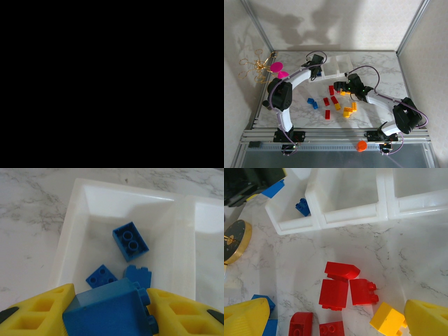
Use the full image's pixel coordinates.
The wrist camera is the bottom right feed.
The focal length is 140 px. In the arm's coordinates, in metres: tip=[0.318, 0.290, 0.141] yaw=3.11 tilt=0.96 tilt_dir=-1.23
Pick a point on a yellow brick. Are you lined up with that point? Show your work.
Yellow brick: pixel (387, 320)
Spot straight below the gripper: (372, 311)
Gap right in the image ≈ 0.016 m
Gap up in the image ≈ -0.009 m
Image right, in the arm's axes = (cos(yaw), sin(yaw)) = (cos(3.11), sin(3.11)) = (-1.000, 0.032)
Image up, in the arm's axes = (-sin(yaw), cos(yaw)) = (-0.032, -1.000)
Move = gap right × image right + gap up × image up = 0.016 × (-1.000, 0.032) + (-0.009) × (-0.032, -1.000) = (-0.016, 0.010) m
Goal = tip + move = (0.318, 0.290) + (-0.016, 0.010) = (0.302, 0.300) m
Length of the move = √((-0.016)² + 0.010²) = 0.019 m
Lined up (within 0.02 m)? 0.019 < 0.02, so yes
